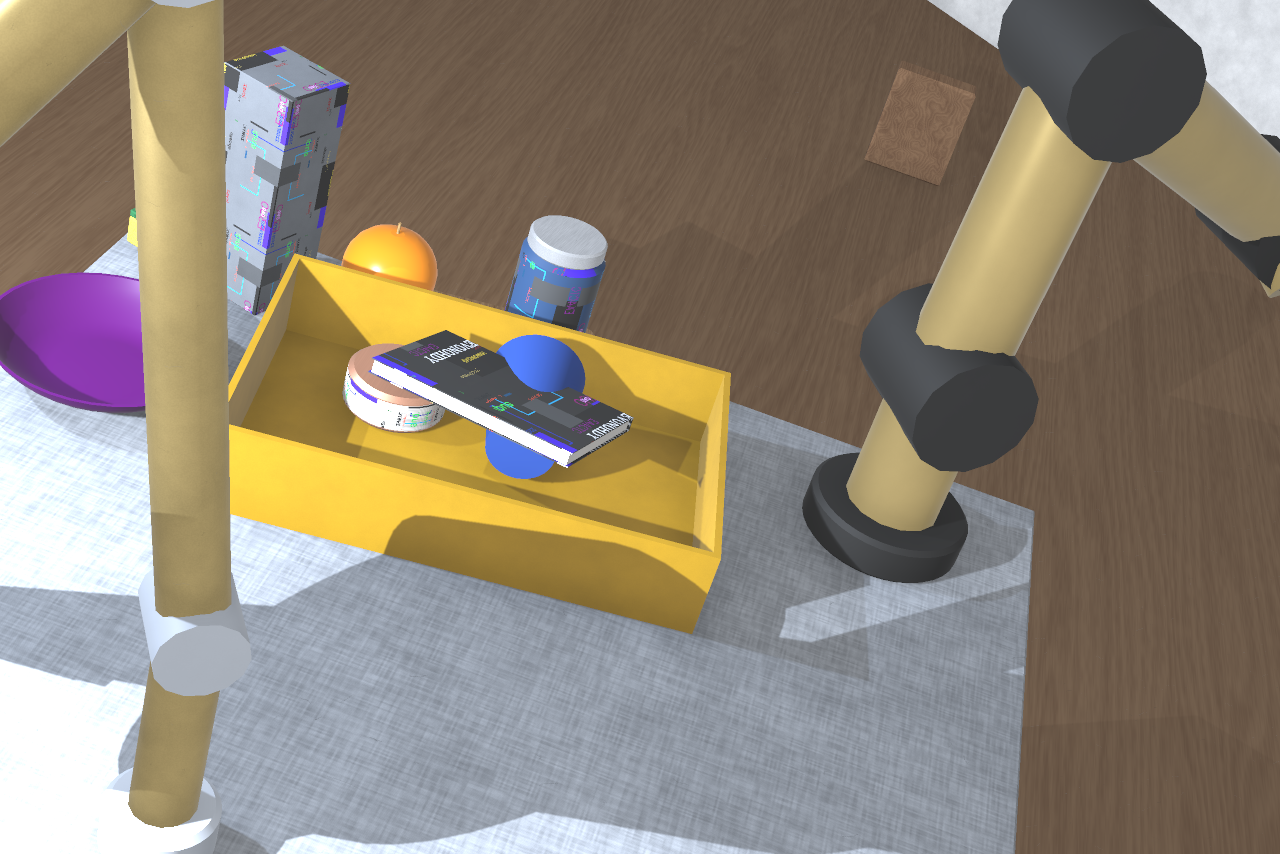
Please report the distance between the lens and the box at [276, 166]. (in m) Just the number.
Answer: 1.44
What's nearer the camera in this picture, the bowl at [76, 340] or the spot at [294, 752]?
Answer: spot at [294, 752]
Where along the depth axis is the book at [501, 397], counting from the camera? (in m) Just the number.
Answer: 1.37
Need to know the nearer one: the spot at [1034, 330] or the jar at [558, 272].
Answer: jar at [558, 272]
Give me the difference in range between the spot at [813, 220] and the spot at [1073, 725], the first being farther. (in m) Just the number.
Answer: 1.10
Out of the spot at [200, 126] and the spot at [410, 451], which is closer in?
Answer: spot at [200, 126]
The spot at [192, 551] is how far from the camera? (in m) Just the number.
Answer: 0.89
